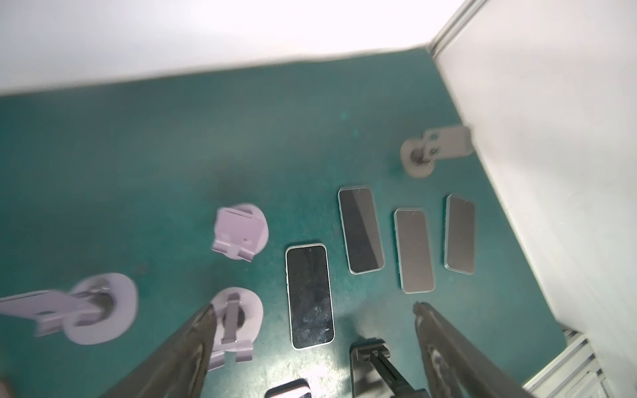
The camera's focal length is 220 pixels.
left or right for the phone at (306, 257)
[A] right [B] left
B
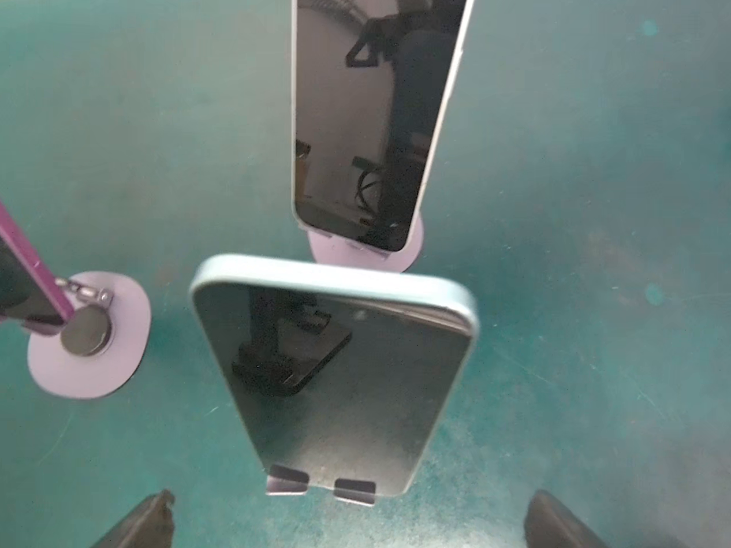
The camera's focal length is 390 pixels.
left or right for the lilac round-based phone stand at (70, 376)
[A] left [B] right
A
